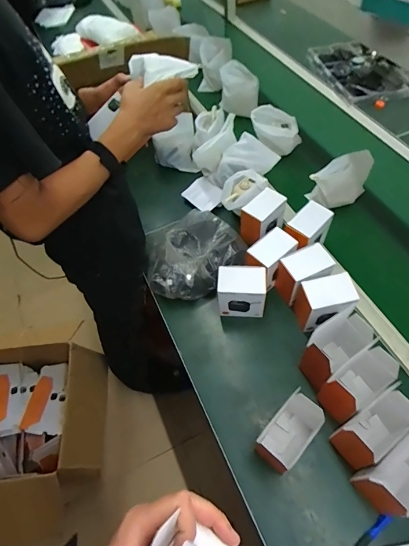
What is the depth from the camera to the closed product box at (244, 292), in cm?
74.8
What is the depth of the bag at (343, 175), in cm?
88.2
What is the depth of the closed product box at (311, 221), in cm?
79.7
